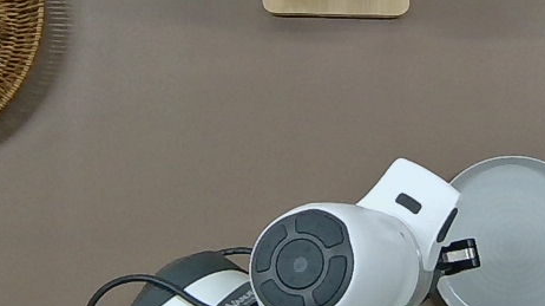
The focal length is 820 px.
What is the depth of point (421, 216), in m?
0.65
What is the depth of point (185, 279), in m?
0.59
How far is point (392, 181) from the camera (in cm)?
66.4
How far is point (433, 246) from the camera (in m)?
0.64
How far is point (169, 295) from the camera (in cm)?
57.8
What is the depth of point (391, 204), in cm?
65.4
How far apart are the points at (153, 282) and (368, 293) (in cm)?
16.3
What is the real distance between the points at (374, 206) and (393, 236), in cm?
7.9
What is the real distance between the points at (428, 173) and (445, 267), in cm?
11.4
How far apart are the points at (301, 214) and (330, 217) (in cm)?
2.0
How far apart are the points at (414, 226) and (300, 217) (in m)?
0.14
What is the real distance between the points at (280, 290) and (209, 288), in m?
0.09
